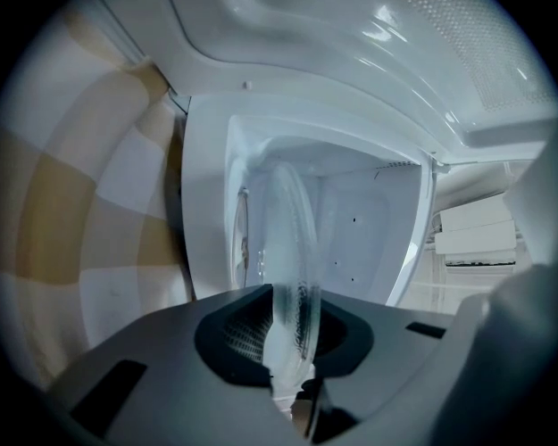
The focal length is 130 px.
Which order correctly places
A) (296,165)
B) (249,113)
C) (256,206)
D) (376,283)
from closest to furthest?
(249,113) < (376,283) < (296,165) < (256,206)

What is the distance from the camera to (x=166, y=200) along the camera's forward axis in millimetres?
74

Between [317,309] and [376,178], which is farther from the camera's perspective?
[376,178]

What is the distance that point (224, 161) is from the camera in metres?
0.070

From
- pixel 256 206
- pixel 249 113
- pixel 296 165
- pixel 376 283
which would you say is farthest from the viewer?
pixel 256 206

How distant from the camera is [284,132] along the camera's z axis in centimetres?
8.5

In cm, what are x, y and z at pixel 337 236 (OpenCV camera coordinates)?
(13.0, 3.1, 28.2)

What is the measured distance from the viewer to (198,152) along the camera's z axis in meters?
0.066

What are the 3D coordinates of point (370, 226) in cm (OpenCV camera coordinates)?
(14.0, 0.5, 18.1)

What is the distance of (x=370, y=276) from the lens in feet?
0.558

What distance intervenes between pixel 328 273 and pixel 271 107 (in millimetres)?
330

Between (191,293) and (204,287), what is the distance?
0.117ft

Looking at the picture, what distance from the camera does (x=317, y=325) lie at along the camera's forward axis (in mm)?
69

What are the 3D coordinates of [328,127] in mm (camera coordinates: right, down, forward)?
(31, -62, 73)

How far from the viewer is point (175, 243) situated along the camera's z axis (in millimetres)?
86

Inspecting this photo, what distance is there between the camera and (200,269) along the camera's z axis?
8.2 cm

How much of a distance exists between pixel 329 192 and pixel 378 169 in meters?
0.153

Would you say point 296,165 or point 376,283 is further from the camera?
point 296,165

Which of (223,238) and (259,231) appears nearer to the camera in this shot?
(223,238)

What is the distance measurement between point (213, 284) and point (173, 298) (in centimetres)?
3.5

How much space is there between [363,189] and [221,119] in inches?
8.20

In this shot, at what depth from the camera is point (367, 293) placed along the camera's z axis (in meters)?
0.167

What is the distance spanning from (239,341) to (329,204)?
305 mm
